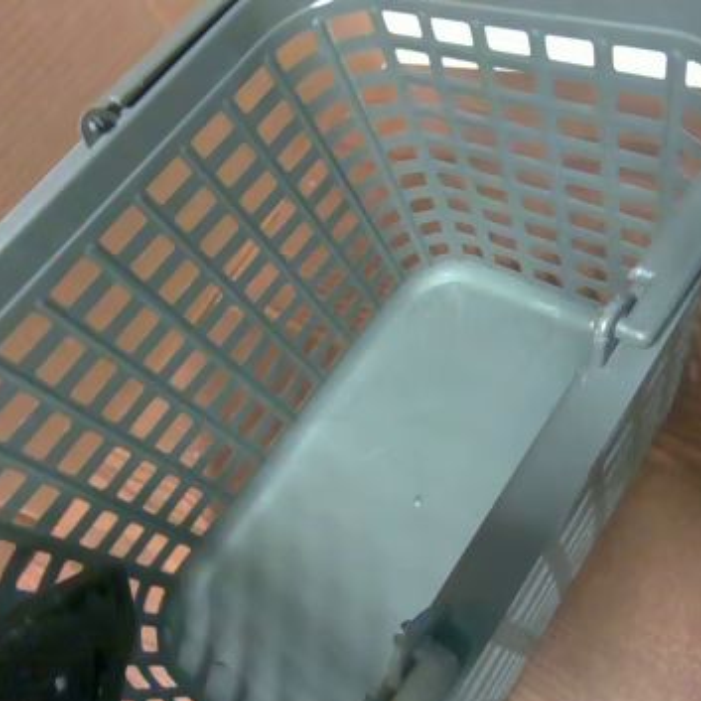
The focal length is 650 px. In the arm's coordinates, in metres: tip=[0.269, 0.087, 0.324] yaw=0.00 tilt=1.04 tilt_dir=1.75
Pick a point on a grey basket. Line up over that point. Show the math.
Grey basket: pixel (280, 376)
Spot straight below the gripper: (505, 646)
Error right in the picture ≈ -0.190 m
Error up in the picture ≈ 0.211 m
Picture right, in the arm's axes = (cos(yaw), sin(yaw)) = (cos(0.00), sin(0.00)) = (1.000, 0.000)
Picture up, in the arm's axes = (-sin(yaw), cos(yaw)) = (0.000, 1.000)
Move = error right · picture right + error up · picture up = -0.190 · (1.000, 0.000) + 0.211 · (0.000, 1.000) = (-0.190, 0.211) m
New position = tip + move = (0.269, 0.087) + (-0.190, 0.211) = (0.079, 0.298) m
Distance to move = √((-0.190)² + 0.211²) = 0.284 m
Lined up before moving (within 0.02 m)? 0.284 ≥ 0.02, so no
